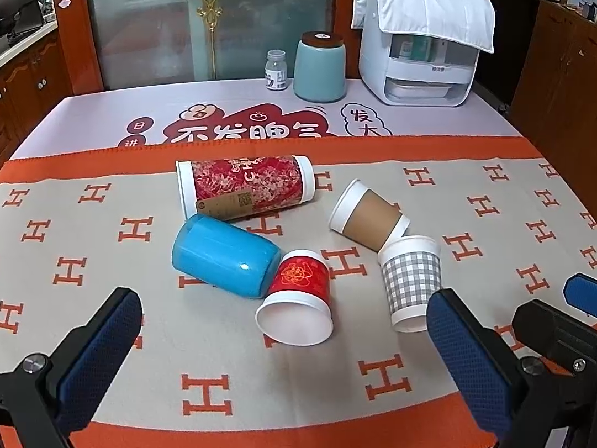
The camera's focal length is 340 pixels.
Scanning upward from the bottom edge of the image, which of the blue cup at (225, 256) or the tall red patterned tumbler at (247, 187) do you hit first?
the blue cup
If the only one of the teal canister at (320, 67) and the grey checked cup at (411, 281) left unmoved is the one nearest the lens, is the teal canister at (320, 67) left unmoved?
no
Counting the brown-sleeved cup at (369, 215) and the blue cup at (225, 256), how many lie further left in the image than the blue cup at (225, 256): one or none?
none
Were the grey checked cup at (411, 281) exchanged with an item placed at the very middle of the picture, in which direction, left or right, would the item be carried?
right
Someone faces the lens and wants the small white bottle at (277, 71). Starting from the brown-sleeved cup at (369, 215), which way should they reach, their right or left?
right
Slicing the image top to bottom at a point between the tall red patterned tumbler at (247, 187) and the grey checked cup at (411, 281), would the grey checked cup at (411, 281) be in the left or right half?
right
